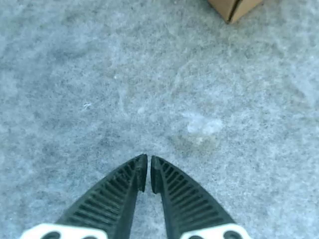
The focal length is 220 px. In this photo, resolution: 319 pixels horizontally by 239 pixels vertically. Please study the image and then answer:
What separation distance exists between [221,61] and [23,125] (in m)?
0.134

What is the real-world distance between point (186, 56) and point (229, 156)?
2.72 inches

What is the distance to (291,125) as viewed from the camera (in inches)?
5.38

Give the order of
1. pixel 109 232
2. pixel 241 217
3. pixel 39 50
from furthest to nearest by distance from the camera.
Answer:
1. pixel 39 50
2. pixel 241 217
3. pixel 109 232

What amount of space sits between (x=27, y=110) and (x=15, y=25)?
63 mm

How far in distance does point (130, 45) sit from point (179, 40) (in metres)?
0.033

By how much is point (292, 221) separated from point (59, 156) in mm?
144

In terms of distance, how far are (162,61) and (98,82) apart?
0.144ft

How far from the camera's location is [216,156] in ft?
0.447

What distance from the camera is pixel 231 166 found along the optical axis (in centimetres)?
13.5

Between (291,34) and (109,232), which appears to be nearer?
(109,232)

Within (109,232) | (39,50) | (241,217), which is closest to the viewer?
(109,232)

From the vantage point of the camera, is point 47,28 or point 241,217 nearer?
point 241,217

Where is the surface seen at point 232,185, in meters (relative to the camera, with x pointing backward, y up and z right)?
(-0.133, -0.039, 0.040)

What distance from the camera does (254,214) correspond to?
0.428 feet

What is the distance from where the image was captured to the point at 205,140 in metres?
0.138

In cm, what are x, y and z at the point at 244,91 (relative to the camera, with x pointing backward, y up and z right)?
(-14.1, 1.8, 5.0)

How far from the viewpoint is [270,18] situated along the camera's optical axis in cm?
14.7

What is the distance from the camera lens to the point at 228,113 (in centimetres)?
14.0

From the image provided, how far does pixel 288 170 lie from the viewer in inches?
5.25

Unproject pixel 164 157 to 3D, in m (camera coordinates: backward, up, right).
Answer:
(-0.137, -0.023, 0.000)

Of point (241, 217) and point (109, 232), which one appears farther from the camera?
point (241, 217)

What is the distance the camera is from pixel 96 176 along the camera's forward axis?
5.43 inches
